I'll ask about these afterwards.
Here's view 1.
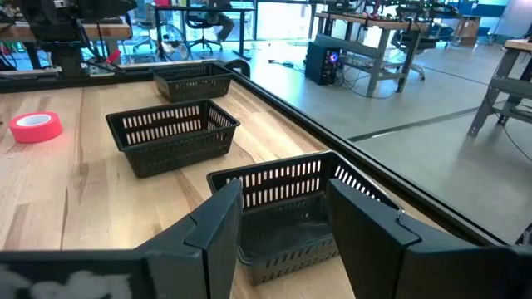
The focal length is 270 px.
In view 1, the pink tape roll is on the left.
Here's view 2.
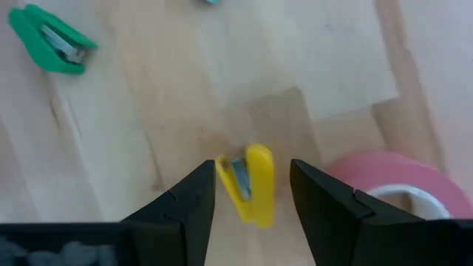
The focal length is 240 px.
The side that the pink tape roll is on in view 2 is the right.
